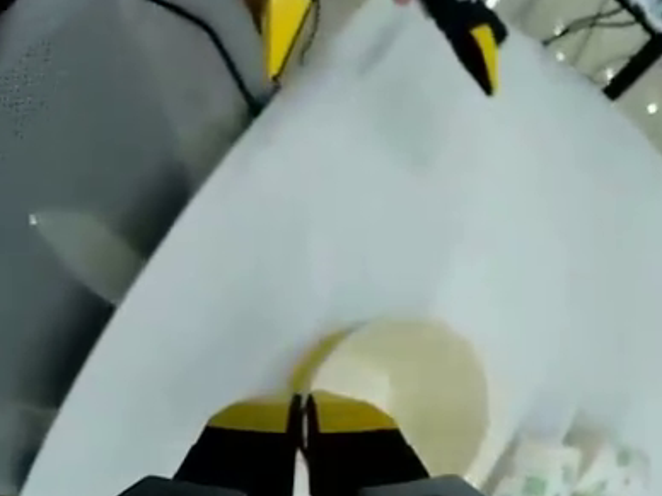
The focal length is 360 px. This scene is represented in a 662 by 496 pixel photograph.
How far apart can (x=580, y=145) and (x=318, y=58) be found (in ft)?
0.989

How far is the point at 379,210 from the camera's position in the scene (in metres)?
0.264

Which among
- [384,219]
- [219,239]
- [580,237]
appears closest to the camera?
[219,239]

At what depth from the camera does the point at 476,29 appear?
0.645ft

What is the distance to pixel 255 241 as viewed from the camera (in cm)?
24.3

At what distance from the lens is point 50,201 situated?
17.6cm

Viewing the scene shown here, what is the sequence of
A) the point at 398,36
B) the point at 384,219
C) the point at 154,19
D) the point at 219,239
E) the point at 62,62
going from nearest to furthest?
the point at 62,62, the point at 154,19, the point at 219,239, the point at 384,219, the point at 398,36

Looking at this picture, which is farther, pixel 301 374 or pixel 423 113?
pixel 423 113

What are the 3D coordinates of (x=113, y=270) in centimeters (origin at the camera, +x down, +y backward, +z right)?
(1.9, -24.4, -16.7)

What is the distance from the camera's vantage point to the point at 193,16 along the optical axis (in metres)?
0.190

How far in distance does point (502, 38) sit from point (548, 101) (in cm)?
8.8

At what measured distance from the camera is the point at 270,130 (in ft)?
0.879

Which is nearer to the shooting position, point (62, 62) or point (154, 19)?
point (62, 62)

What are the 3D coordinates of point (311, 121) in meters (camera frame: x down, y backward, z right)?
(-0.100, -0.275, -0.014)

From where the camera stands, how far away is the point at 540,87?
1.115 ft

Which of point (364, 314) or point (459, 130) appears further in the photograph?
point (459, 130)

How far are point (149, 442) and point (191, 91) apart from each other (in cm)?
24.6

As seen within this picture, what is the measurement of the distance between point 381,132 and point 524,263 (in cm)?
16.2

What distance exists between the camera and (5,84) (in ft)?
0.384

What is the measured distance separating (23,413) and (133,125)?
25.3 cm

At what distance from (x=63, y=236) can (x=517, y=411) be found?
0.357 metres

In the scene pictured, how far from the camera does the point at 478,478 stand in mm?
220

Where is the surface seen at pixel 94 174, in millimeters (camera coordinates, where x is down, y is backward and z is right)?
(-47, -196, -153)
